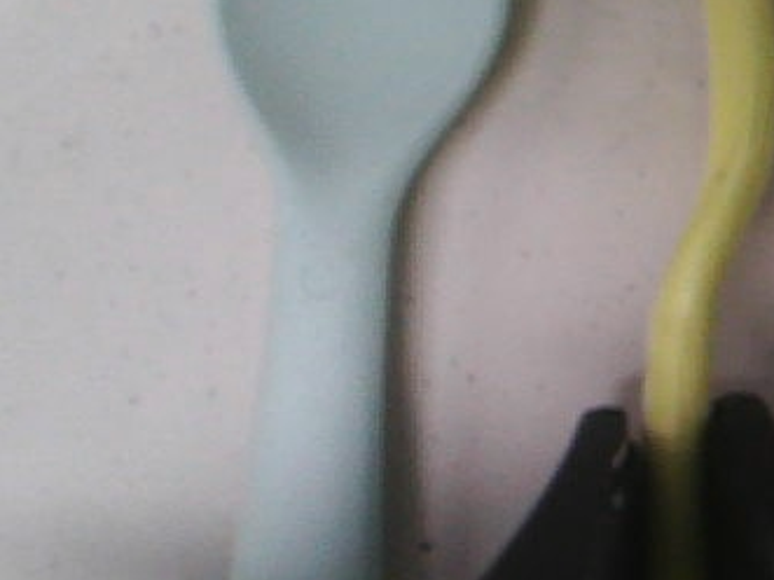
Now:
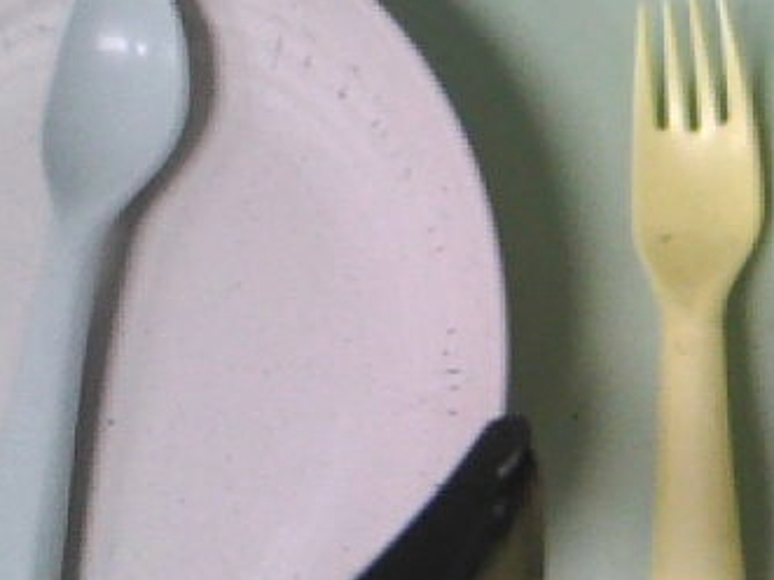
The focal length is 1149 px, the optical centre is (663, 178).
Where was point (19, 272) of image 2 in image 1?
[178, 279]
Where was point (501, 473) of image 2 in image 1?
on the gripper
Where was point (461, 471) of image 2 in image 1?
on the gripper
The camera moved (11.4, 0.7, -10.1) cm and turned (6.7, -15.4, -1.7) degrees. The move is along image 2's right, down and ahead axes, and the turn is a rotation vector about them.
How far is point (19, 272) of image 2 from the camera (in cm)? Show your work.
In image 1: (178, 279)
Lens distortion: small
With the camera's turn undone = (178, 279) rotated by (-6.7, 15.4, 1.7) degrees = (503, 396)
Shift in x = 503 − 19 = 484 px
Pixels from centre = 503 − 663 = -160 px
Depth = (focal length × move right − pixels from centre × move ahead) / shift = (1149 × 11.4 − (-160) × (-10.1)) / 484 = (13098.6 − 1616) / 484 = 11482.6 / 484 = 23.7 cm
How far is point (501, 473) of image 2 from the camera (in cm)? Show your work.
In image 1: it moves with the camera, so can't triangulate
Depth by eye ≈ 9.8 cm
